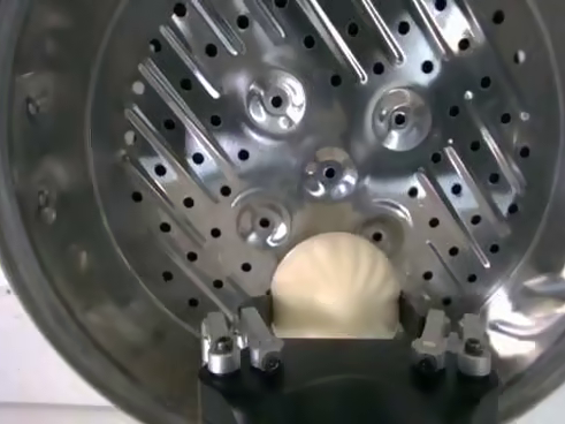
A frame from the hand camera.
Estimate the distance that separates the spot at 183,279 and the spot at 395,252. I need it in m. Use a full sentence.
The vector from the spot at 183,279 to the spot at 395,252 has a length of 0.138 m.
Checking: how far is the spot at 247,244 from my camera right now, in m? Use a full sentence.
In this image, the depth of the spot at 247,244 is roughly 0.242 m.
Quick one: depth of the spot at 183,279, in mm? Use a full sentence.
From the lens, the spot at 183,279 is about 252 mm away.
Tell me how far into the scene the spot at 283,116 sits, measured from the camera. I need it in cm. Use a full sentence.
Relative to the camera, the spot at 283,116 sits at a depth of 21.7 cm.
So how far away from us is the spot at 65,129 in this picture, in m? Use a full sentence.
The spot at 65,129 is at a depth of 0.199 m.
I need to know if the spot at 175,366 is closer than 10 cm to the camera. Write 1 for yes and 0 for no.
0
